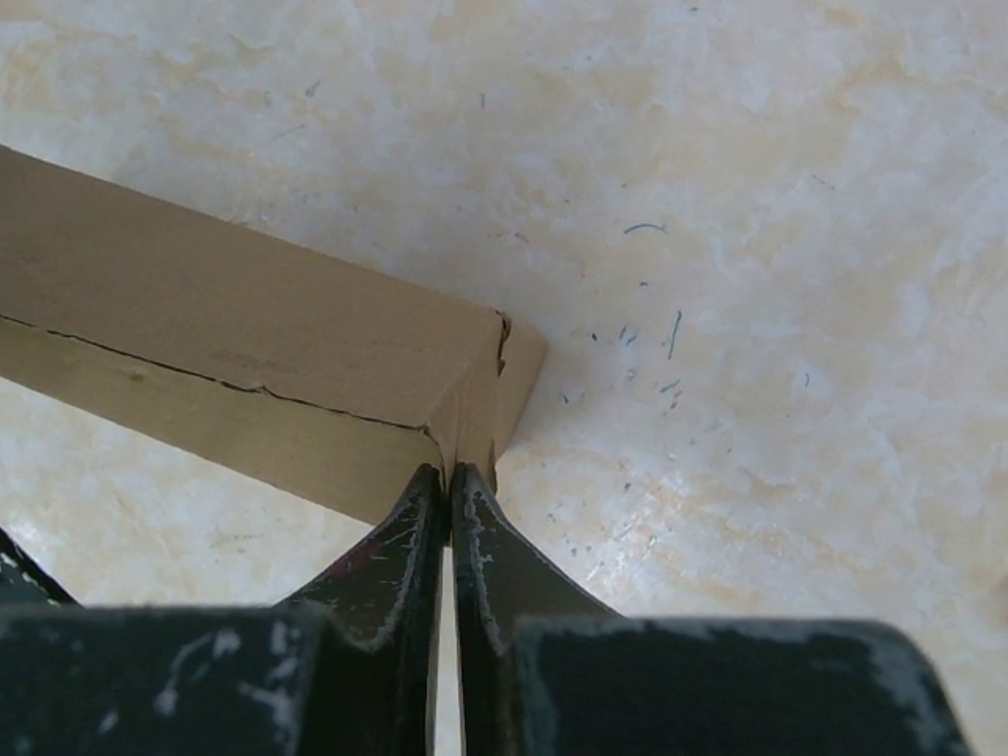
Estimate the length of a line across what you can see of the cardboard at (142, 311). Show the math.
Actual size ≈ 5.8 cm
Endpoints: (107, 417), (177, 207)
Size in pixels = √((177 - 107)² + (417 - 207)²) = 221 px
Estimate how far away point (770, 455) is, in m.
0.332
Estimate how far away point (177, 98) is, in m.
0.369
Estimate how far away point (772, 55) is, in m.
0.325
